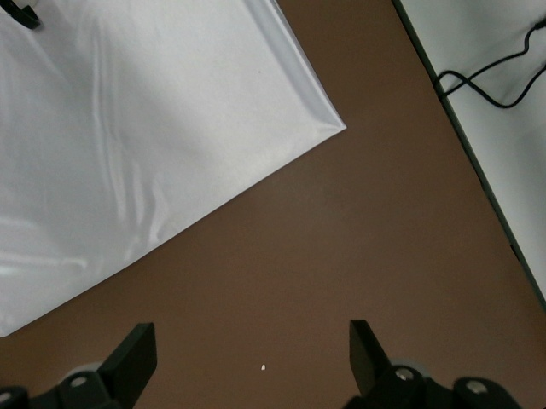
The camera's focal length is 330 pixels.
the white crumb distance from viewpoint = 616 millimeters
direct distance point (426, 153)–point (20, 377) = 811 millimeters
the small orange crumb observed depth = small orange crumb not visible
